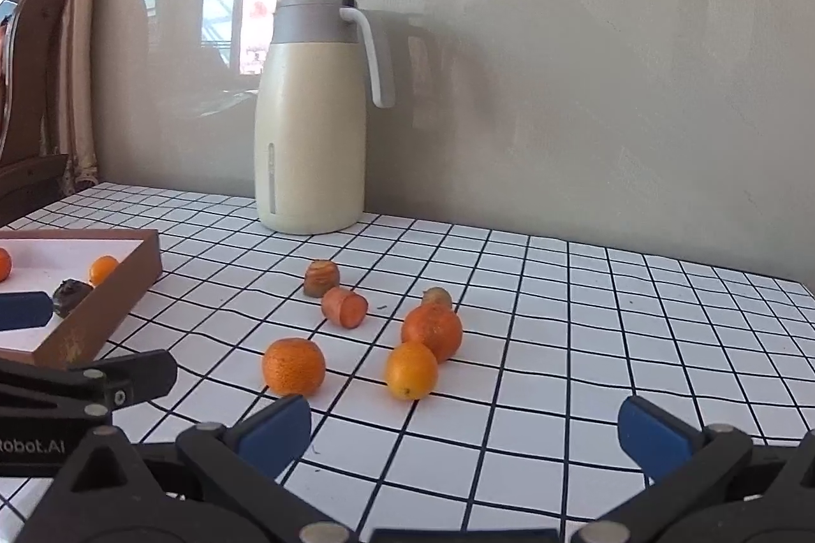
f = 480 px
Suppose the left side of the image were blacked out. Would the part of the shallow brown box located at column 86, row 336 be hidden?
yes

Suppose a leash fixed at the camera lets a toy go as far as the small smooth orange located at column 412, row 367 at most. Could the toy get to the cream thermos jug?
no

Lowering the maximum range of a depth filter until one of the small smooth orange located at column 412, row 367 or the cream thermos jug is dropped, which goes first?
the cream thermos jug

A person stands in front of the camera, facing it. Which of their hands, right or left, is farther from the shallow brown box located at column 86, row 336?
left

